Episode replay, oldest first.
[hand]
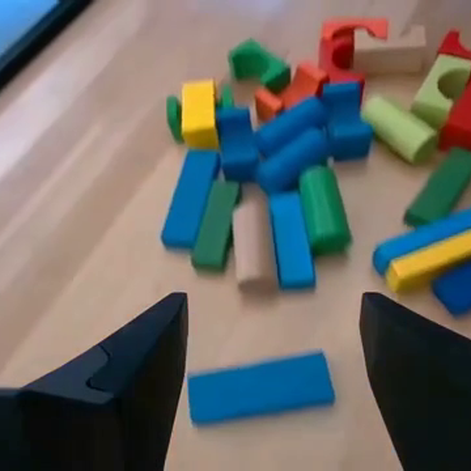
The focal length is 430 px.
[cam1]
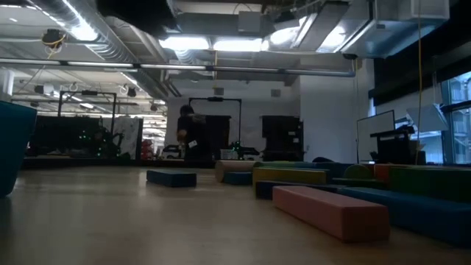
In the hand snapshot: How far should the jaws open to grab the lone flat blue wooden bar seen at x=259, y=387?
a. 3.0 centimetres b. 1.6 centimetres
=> a
